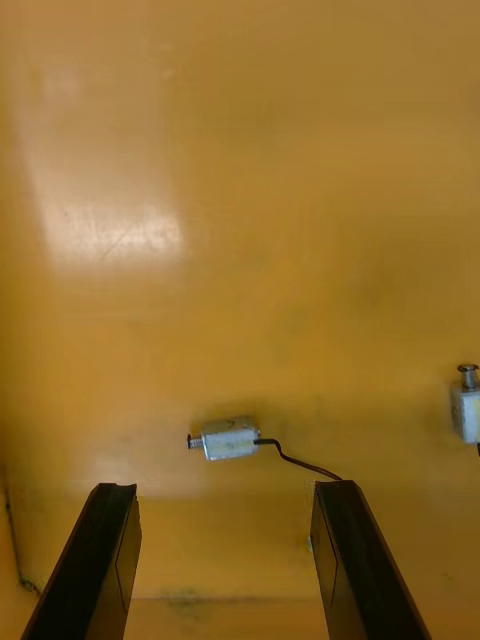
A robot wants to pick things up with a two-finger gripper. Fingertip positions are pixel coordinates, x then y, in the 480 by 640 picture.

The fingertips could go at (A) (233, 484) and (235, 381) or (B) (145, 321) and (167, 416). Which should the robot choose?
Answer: A

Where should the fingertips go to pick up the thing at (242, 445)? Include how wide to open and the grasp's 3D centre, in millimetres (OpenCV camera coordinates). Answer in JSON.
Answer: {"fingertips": [[218, 396], [233, 473]], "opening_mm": 34, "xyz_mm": [-2, 50, 157]}

